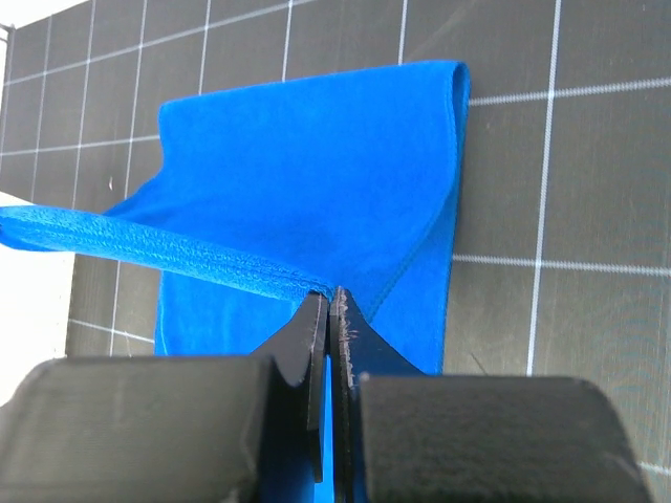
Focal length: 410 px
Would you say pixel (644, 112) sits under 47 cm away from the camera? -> yes
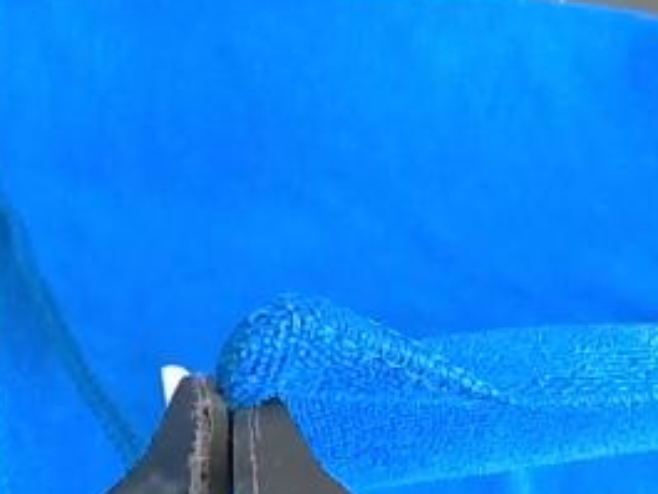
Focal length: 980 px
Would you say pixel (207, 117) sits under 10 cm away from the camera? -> no
